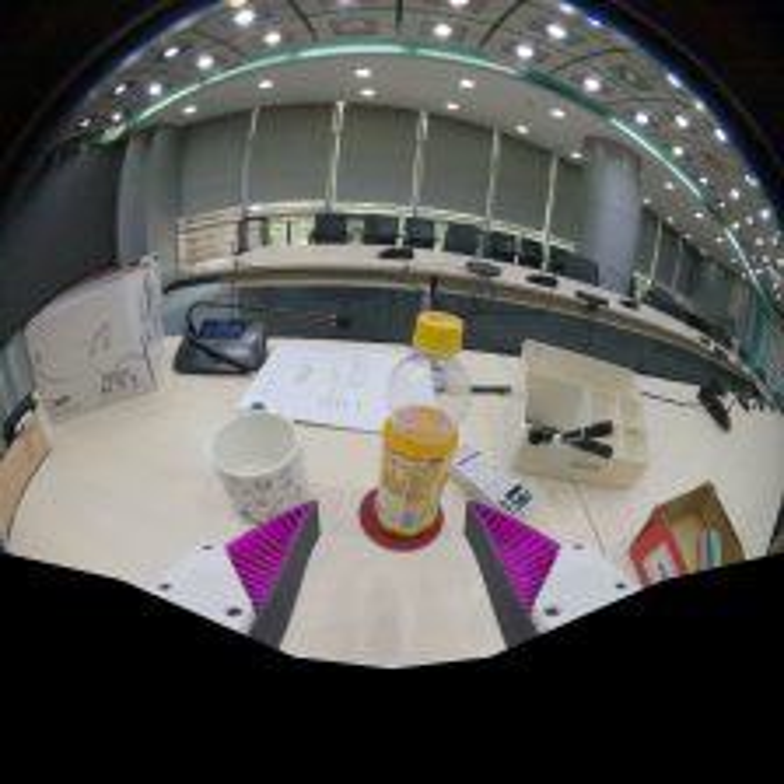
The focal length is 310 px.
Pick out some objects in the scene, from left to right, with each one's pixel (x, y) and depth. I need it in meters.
- white mug: [257, 460], 0.331 m
- black office chair: [330, 229], 3.978 m
- white paper sheet: [334, 386], 0.484 m
- black office chair: [376, 229], 4.151 m
- red round coaster: [404, 544], 0.278 m
- black office chair: [418, 232], 4.418 m
- orange juice bottle: [428, 390], 0.192 m
- black office chair: [463, 239], 4.313 m
- black office chair: [502, 246], 4.678 m
- black office chair: [530, 253], 4.942 m
- beige desk organizer: [554, 386], 0.399 m
- black office chair: [575, 267], 2.700 m

